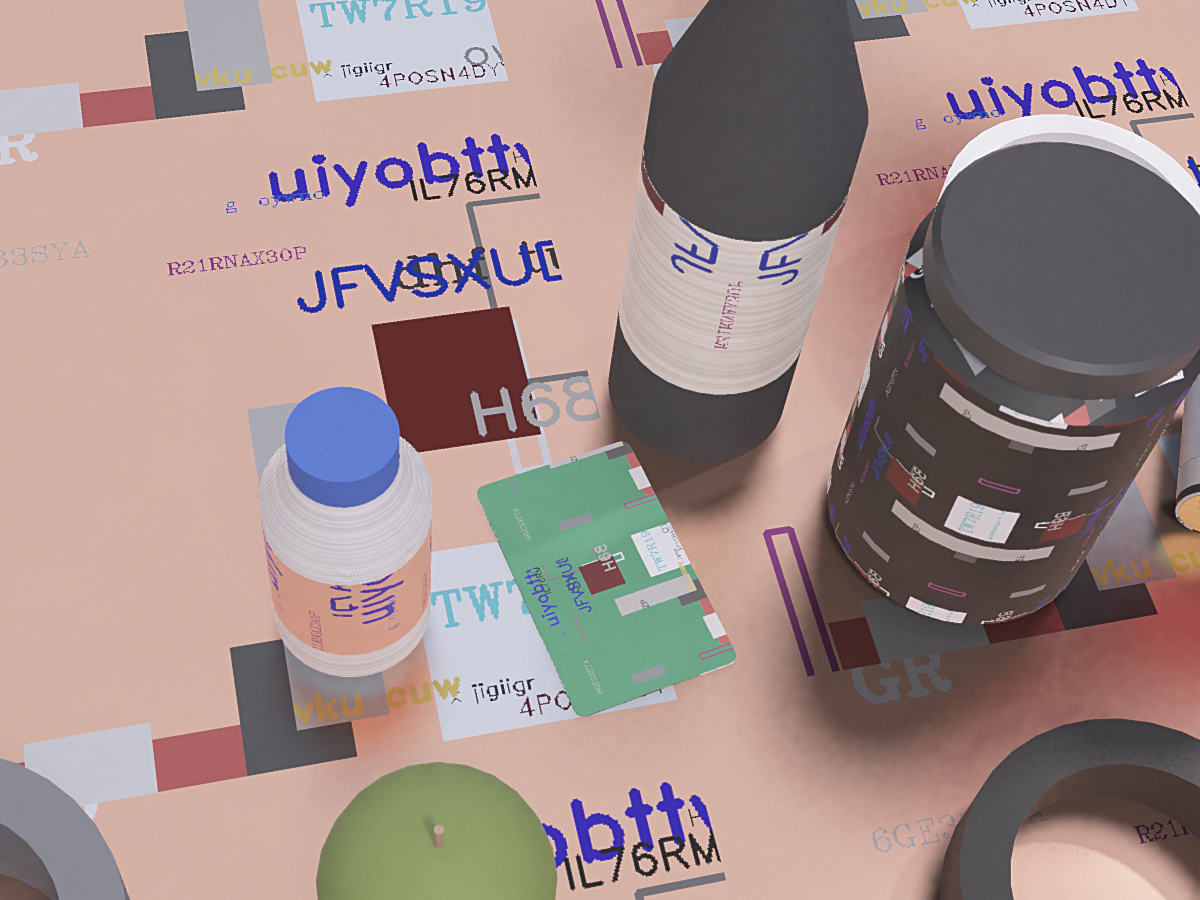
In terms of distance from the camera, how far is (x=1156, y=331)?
1.574ft

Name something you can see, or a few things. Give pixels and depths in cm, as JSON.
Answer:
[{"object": "card", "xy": [604, 578], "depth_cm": 58.5}]

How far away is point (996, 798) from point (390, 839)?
6.90 inches

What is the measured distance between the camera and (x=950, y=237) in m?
0.491

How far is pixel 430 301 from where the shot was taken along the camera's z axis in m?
0.638

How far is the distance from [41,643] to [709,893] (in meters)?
0.211

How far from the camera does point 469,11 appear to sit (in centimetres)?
71.4

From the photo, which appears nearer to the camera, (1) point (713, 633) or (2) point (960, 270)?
(2) point (960, 270)

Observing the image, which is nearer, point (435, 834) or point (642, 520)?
point (435, 834)

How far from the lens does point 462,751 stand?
55.1 cm

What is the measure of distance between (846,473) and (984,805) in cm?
10.9

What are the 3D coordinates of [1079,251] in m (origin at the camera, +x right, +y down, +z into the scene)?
(0.126, -0.052, 0.492)

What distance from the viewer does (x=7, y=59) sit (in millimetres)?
681

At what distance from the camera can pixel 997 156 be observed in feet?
1.666

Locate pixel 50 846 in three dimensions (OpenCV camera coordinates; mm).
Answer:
(-140, 101, 476)

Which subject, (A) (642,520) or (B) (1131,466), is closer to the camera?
(B) (1131,466)

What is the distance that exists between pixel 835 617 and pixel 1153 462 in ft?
0.423

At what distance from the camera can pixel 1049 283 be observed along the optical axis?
48.5 centimetres
